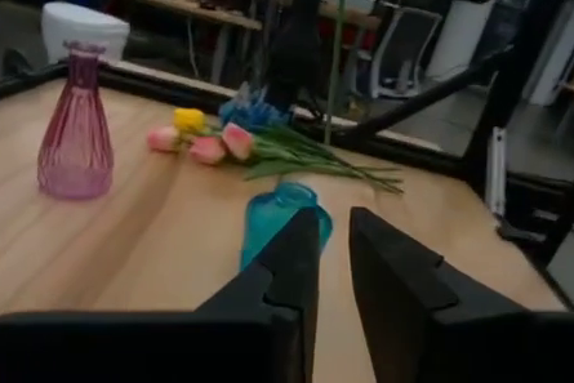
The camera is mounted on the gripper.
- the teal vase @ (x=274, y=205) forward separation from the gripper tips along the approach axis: 189 millimeters.
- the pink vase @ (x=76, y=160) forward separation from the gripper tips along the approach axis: 266 millimeters.
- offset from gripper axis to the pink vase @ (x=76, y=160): Left: 218 millimeters, down: 81 millimeters.
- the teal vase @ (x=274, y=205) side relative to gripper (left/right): Left.
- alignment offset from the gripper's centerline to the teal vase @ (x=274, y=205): Left: 29 millimeters, down: 88 millimeters.
